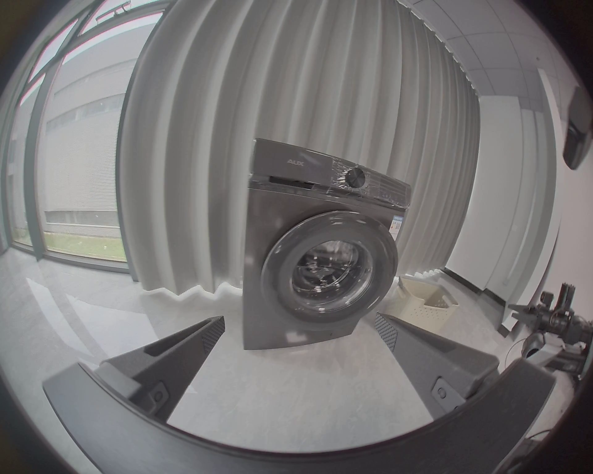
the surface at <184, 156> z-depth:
62.3 cm
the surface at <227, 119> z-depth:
60.1 cm
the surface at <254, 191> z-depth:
39.1 cm
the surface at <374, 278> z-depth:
54.8 cm
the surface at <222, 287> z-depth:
98.6 cm
